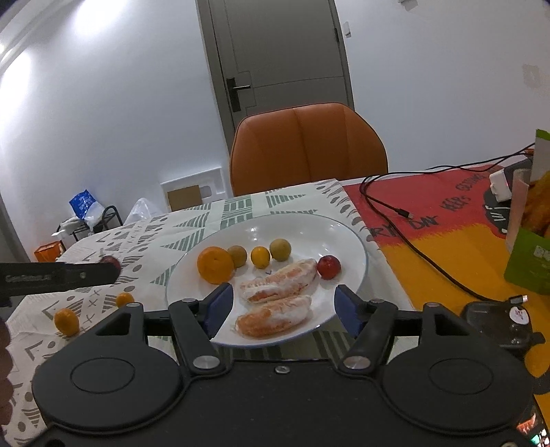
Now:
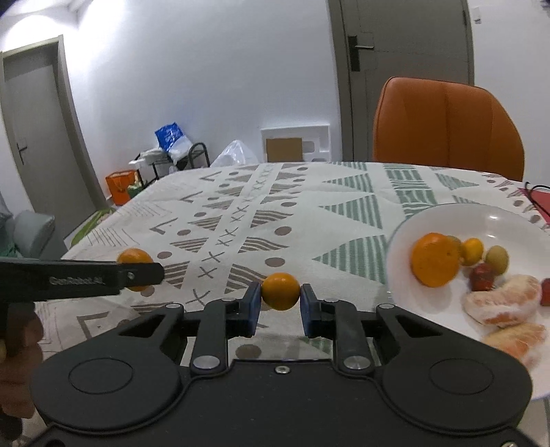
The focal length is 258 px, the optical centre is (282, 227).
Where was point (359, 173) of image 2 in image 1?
[202, 213]
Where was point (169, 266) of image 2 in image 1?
[73, 303]
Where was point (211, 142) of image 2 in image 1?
[121, 204]
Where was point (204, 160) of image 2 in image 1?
[117, 221]
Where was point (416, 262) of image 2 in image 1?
[200, 270]
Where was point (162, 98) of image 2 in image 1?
[71, 167]
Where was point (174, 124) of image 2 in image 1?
[86, 192]
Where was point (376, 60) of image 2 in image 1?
[254, 96]
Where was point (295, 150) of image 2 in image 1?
[195, 197]
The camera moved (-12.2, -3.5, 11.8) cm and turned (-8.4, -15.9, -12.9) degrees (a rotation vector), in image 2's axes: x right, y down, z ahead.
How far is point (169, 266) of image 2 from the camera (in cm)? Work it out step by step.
In image 1: (73, 303)
Lens distortion: too large to triangulate
Depth by eye ≈ 24.6 cm
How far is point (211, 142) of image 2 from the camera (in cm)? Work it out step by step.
In image 1: (121, 204)
Lens distortion: too large to triangulate
Depth by eye ≈ 177.1 cm
